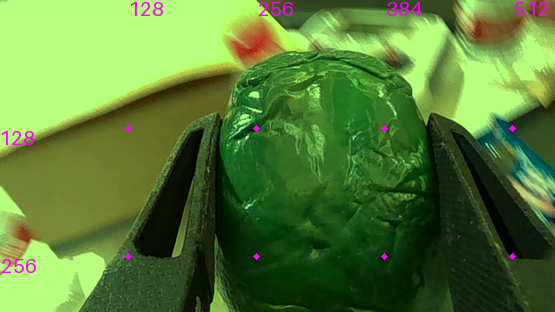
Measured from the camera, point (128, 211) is 16.5 in away.
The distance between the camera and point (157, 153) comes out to 15.1 in.
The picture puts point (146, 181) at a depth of 15.8 in.
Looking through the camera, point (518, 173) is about 13.8 in away.
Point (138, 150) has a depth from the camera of 14.8 in.
